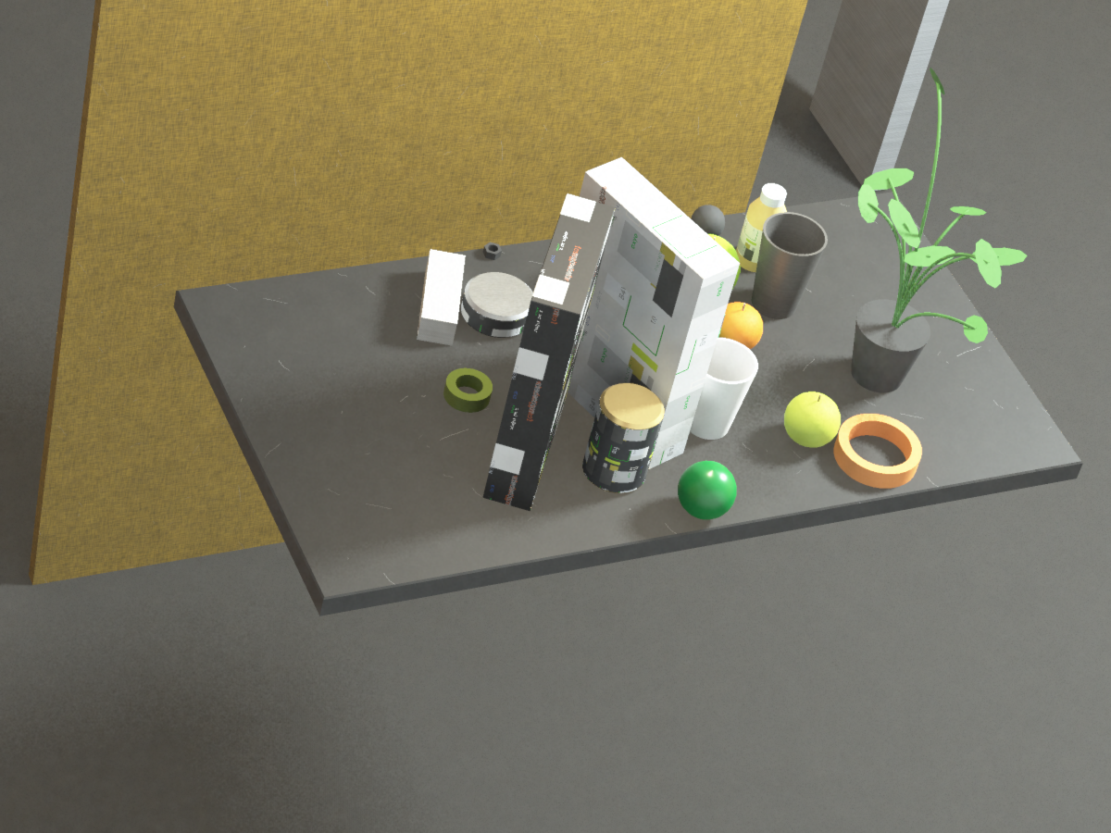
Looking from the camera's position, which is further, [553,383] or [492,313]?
[492,313]

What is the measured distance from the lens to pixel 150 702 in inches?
180.22

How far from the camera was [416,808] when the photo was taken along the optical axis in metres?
4.53

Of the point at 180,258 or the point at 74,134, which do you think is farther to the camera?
the point at 74,134

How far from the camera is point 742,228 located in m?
4.14

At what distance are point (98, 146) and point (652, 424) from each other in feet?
2.81

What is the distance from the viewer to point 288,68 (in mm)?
4195

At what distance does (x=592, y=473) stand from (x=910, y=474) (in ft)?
1.26

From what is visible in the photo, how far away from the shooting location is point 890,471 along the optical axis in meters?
3.90

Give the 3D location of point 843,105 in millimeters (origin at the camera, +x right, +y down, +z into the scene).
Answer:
(487, -525, 5699)

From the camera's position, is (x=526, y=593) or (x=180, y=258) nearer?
(x=180, y=258)

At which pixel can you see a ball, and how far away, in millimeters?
(709, 219), 4150 millimeters

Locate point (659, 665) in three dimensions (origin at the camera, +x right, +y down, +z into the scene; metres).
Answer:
(0.148, 0.354, 4.804)

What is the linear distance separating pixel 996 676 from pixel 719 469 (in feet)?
4.12

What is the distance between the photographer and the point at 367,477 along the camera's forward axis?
376.9cm

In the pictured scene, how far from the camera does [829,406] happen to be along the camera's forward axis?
12.828 feet

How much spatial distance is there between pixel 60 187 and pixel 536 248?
142.4 centimetres

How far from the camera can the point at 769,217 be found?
4.05 meters
